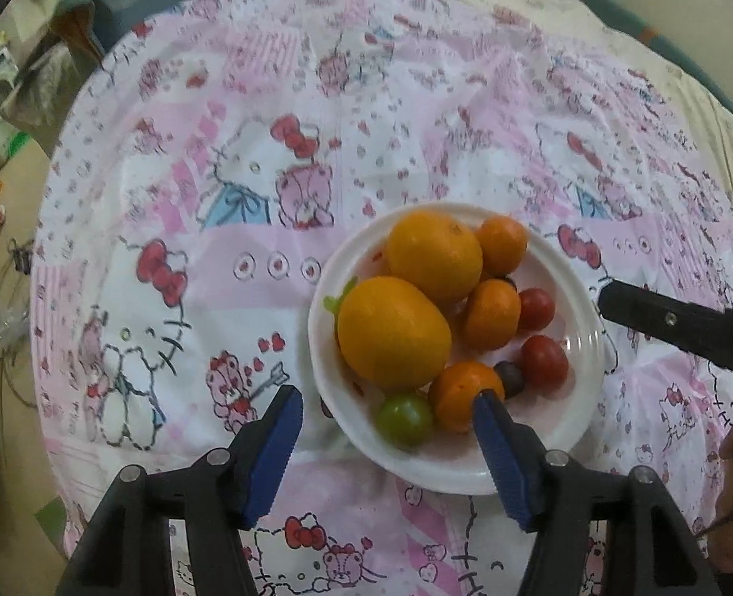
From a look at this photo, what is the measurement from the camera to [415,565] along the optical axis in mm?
144

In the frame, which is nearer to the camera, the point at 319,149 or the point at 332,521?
the point at 332,521

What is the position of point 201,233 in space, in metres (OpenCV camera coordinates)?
(-0.114, -0.045, 0.201)

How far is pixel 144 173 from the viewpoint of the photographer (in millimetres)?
206

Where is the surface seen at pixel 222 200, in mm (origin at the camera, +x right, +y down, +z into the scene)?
(-105, -71, 214)

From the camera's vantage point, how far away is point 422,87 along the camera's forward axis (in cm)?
29.9

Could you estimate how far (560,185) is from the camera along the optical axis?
26.5cm

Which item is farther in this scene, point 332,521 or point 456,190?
point 456,190

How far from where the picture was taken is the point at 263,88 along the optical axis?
0.286 m

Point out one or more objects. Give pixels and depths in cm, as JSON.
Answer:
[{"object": "tablecloth", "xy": [227, 194], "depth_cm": 21.7}, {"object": "green fruit", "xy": [403, 421], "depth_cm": 15.8}, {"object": "berry", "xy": [511, 379], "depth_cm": 18.3}]

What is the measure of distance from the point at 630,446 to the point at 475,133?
0.317 meters

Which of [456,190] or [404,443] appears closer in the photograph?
[404,443]

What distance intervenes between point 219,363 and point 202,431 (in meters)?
0.042

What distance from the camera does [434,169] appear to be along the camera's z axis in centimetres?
25.1

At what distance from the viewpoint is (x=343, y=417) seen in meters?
0.159

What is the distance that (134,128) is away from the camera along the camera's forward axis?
0.734 ft

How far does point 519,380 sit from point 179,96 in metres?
0.400

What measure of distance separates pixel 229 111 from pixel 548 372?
1.158 feet
